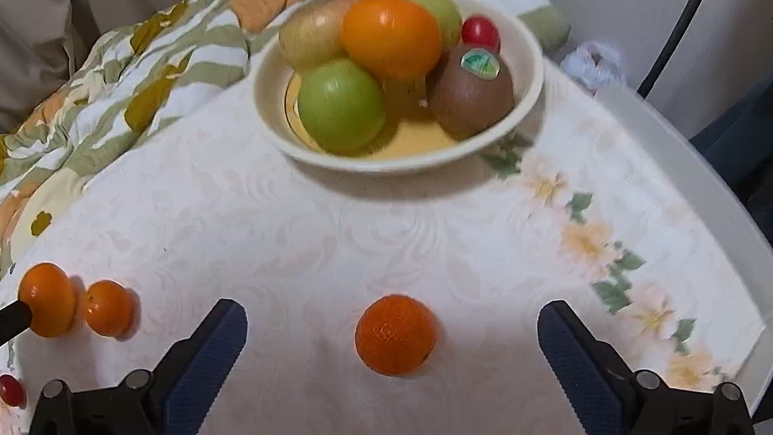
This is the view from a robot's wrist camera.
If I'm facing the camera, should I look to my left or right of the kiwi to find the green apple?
right
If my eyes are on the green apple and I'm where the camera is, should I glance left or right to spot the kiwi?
right
